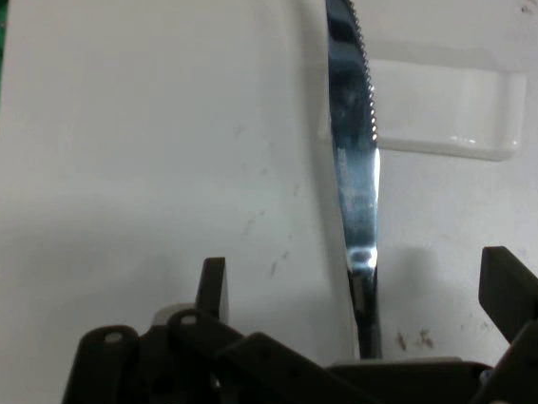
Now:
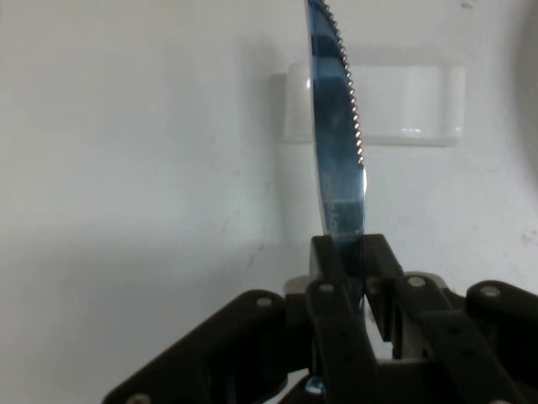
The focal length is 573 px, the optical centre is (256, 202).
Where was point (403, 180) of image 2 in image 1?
[447, 193]
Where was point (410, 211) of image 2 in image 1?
[452, 228]
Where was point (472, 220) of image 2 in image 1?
[520, 242]
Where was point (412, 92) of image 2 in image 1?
[467, 98]
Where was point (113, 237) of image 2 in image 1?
[122, 230]
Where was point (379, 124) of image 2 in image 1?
[429, 129]
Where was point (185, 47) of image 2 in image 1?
[218, 29]
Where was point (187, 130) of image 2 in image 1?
[213, 120]
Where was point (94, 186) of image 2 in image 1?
[105, 173]
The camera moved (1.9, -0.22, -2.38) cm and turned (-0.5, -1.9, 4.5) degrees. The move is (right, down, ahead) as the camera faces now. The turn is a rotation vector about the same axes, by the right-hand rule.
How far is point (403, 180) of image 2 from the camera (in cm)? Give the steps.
In image 1: (447, 193)
Lens distortion: small
With the camera's turn undone = (447, 193) rotated by (0.5, 1.9, -4.5) degrees = (467, 172)
Shift in x = 467 - 403 = 64 px
Pixels from centre = 467 - 256 = 211 px
Depth = (focal length × move right - pixels from centre × move ahead) / shift = (573 × 1.9 - 211 × (-2.38)) / 64 = (1088.7 - (-502.18)) / 64 = 1590.88 / 64 = 24.9 cm
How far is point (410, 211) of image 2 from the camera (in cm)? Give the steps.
In image 1: (452, 228)
Lens distortion: small
With the camera's turn undone = (452, 228) rotated by (0.5, 1.9, -4.5) degrees = (475, 207)
Shift in x = 475 - 410 = 65 px
Pixels from centre = 475 - 256 = 219 px
Depth = (focal length × move right - pixels from centre × move ahead) / shift = (573 × 1.9 - 219 × (-2.38)) / 65 = (1088.7 - (-521.22)) / 65 = 1609.92 / 65 = 24.8 cm
